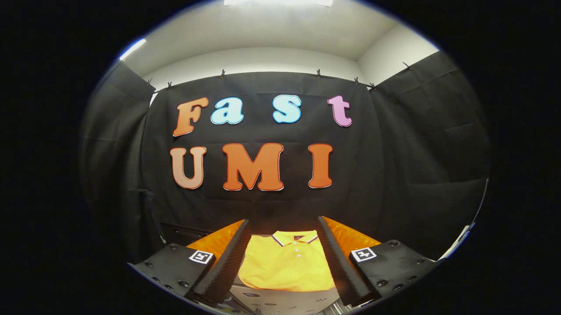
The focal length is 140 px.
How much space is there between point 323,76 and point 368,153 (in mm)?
935

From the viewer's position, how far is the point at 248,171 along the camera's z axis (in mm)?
930

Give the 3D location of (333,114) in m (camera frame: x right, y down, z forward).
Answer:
(0.396, -0.420, 1.047)

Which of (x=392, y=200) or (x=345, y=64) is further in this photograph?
(x=345, y=64)

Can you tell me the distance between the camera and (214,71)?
41.65 inches

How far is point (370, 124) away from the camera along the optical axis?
1.056 meters

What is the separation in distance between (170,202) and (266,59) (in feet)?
6.032

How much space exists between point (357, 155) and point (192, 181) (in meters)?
1.299

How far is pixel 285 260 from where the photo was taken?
302mm

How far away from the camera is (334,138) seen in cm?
102.7

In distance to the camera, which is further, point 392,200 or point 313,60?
point 313,60

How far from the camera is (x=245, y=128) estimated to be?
96.7cm

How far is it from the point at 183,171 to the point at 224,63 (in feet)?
4.426

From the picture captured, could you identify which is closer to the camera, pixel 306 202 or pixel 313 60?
pixel 306 202

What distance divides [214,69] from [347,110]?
1.449 m

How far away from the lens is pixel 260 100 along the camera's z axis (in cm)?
100.3

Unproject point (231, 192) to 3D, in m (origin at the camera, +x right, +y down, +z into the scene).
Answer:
(-0.367, 0.260, 0.899)

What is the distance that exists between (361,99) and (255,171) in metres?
1.221

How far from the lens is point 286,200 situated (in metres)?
0.932

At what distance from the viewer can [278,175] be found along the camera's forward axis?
3.109 ft

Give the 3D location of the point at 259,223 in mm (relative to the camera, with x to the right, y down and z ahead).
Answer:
(-174, 510, 884)
